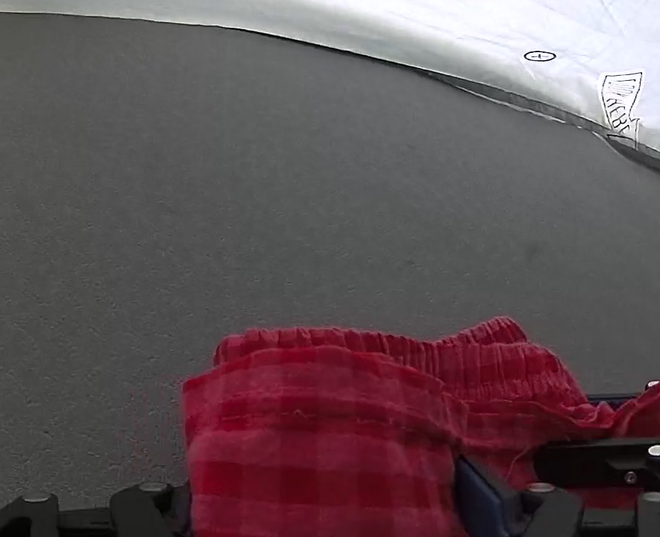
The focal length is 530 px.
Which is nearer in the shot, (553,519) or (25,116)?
(553,519)

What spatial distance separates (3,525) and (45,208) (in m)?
0.14

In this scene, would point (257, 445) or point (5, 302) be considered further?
point (5, 302)

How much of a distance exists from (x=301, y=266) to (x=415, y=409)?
0.333 feet

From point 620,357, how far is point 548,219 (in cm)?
10.4

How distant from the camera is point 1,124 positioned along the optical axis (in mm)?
206

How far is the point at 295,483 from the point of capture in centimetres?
11.0

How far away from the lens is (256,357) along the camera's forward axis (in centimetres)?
13.3

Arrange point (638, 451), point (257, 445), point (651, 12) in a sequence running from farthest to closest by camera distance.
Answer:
point (651, 12)
point (638, 451)
point (257, 445)

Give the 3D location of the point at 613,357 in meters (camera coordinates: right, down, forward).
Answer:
(0.158, 0.045, 0.265)

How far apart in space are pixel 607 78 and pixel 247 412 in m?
0.45

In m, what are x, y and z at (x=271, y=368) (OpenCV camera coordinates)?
(-0.014, 0.024, 0.130)

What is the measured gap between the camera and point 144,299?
180 millimetres

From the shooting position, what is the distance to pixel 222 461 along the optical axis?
0.11 metres

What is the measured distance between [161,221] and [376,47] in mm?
238

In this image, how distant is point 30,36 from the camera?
0.839 feet

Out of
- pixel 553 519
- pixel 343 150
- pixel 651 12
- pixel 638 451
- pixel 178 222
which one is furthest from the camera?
pixel 651 12

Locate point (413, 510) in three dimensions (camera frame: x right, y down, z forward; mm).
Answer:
(19, 55, 112)

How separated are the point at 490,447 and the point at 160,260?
13.2cm

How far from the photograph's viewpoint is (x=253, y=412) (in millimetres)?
120

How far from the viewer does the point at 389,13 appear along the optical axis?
1.122 feet

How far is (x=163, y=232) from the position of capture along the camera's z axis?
0.20m
